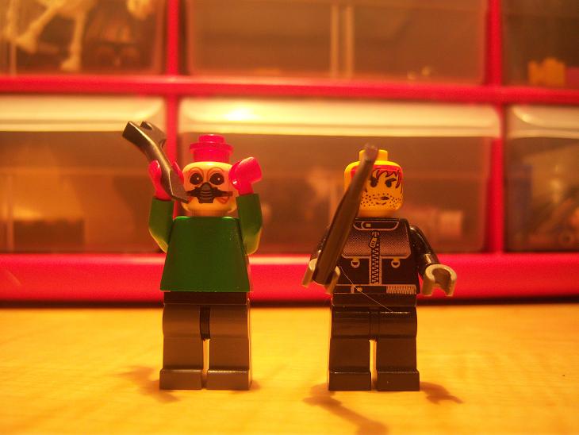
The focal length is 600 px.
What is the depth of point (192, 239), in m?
0.096
